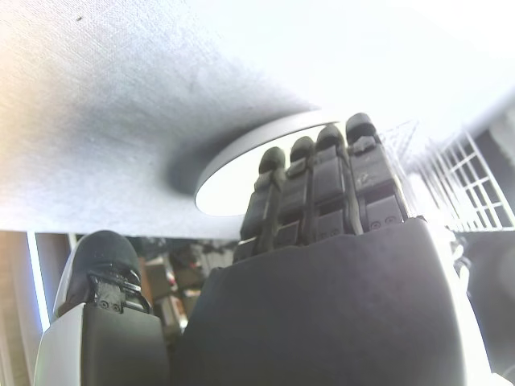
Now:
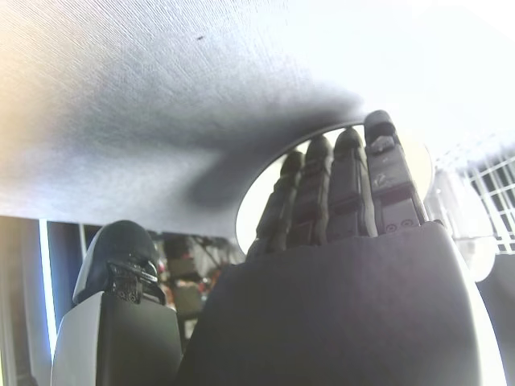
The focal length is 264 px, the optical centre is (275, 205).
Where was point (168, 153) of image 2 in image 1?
[112, 149]
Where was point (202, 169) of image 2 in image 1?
[155, 163]
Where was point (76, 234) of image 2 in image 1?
[67, 243]
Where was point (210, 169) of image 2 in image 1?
[164, 162]
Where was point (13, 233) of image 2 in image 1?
[1, 251]
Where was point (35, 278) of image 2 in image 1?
[28, 293]
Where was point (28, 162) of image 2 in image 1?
out of view
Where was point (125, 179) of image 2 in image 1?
[79, 180]
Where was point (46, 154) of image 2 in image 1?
out of view
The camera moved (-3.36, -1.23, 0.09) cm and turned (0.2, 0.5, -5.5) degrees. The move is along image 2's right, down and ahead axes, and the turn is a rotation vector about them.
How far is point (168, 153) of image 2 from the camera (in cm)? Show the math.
Same point in image 1: (112, 149)
Lens distortion: small
Corrected for the turn = (112, 149) rotated by (-0.2, -0.5, 5.5) degrees = (115, 134)
Shift in x = 115 − 168 = -53 px
Pixels from centre = 115 − 275 = -160 px
Depth = (focal length × move right − pixels from centre × move ahead) / shift = (264 × (-3.36) − (-160) × 0.09) / (-53) = (-887.04 − (-14.4)) / (-53) = -872.64 / (-53) = 16.5 cm
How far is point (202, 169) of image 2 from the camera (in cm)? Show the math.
Same point in image 1: (155, 163)
Lens distortion: small
Corrected for the turn = (155, 163) rotated by (-0.2, -0.5, 5.5) degrees = (157, 152)
Shift in x = 157 − 202 = -45 px
Pixels from centre = 157 − 275 = -118 px
Depth = (focal length × move right − pixels from centre × move ahead) / shift = (264 × (-3.36) − (-118) × 0.09) / (-45) = (-887.04 − (-10.62)) / (-45) = -876.42 / (-45) = 19.5 cm
